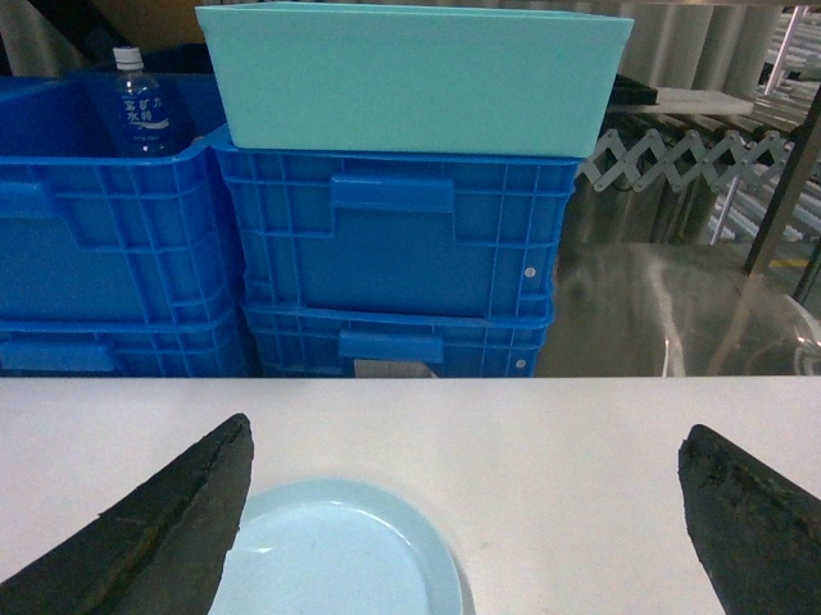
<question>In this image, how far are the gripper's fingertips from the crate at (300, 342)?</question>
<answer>Roughly 0.444 meters</answer>
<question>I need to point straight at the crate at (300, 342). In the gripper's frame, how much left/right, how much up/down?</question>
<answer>Left 0.137 meters, down 0.215 meters</answer>
